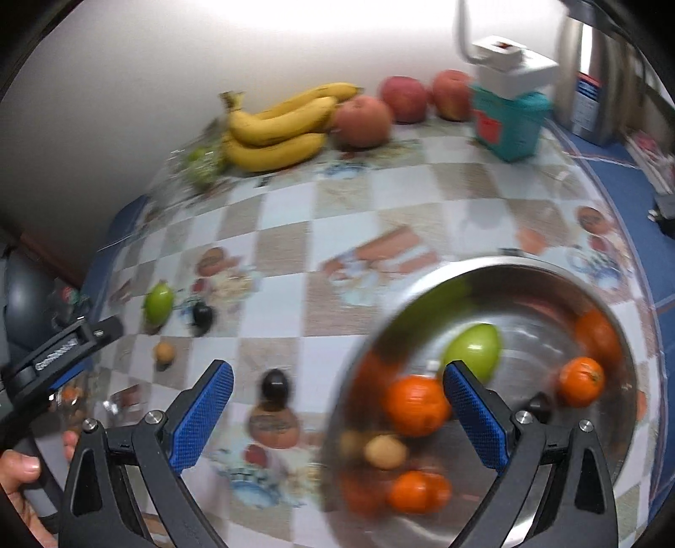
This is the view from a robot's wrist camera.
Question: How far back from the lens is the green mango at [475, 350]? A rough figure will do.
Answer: 137 mm

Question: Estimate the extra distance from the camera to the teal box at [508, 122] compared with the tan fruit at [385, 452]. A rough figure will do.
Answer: 46 mm

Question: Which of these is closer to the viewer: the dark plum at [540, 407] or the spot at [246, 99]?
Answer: the dark plum at [540, 407]

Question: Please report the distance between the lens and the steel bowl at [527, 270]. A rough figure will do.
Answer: 150 mm

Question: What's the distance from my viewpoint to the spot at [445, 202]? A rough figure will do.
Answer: 228 mm

